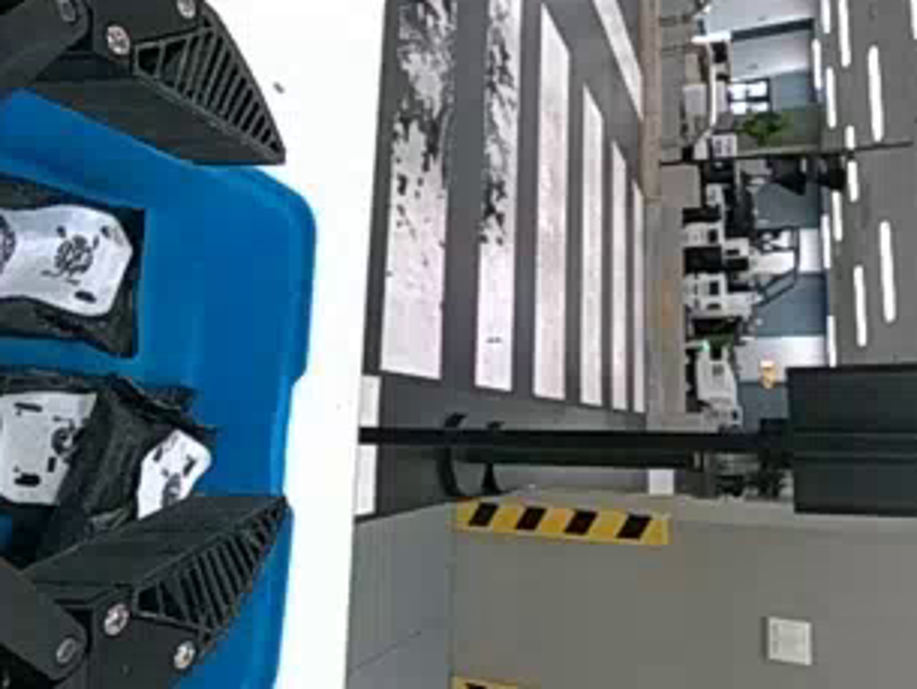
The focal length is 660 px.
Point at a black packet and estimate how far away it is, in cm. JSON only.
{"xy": [55, 245], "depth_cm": 30.4}
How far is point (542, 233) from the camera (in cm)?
360.1
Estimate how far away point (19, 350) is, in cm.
33.0
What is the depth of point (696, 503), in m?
2.503
